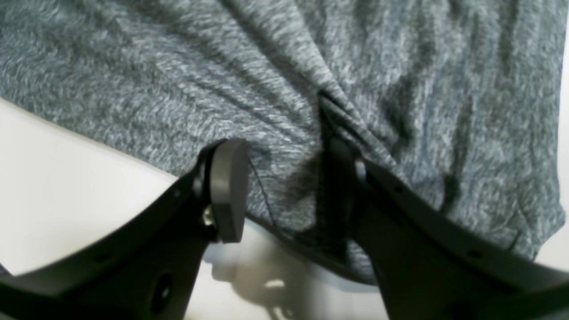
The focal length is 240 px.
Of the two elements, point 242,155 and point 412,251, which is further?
point 242,155

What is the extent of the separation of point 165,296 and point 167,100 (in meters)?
0.08

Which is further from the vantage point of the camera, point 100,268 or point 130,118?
point 130,118

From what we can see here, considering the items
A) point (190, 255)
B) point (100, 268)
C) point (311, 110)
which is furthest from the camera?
point (311, 110)

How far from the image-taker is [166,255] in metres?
0.07

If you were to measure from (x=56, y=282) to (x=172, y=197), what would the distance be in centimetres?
3.4

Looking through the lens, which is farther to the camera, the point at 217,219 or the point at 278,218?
the point at 278,218

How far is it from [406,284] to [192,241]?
65 millimetres

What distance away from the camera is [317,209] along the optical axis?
4.50 inches

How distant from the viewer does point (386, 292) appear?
0.252ft

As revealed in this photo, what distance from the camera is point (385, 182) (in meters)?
0.08

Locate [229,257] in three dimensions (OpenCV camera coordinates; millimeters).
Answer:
(-30, 52, 130)

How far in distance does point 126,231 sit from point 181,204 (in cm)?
1.6

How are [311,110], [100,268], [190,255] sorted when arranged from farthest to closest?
[311,110], [190,255], [100,268]

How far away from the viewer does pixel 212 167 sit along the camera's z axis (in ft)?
0.27

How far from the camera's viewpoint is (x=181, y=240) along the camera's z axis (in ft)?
0.24

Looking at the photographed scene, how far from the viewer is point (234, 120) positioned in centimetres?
11.4

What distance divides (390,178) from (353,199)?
1.4cm

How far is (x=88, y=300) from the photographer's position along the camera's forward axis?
45 mm

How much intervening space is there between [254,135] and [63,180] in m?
0.11

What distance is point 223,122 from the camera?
4.50 inches

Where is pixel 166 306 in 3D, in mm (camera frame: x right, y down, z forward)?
(-33, 41, 69)

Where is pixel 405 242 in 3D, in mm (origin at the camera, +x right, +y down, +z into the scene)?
(33, 22, 66)
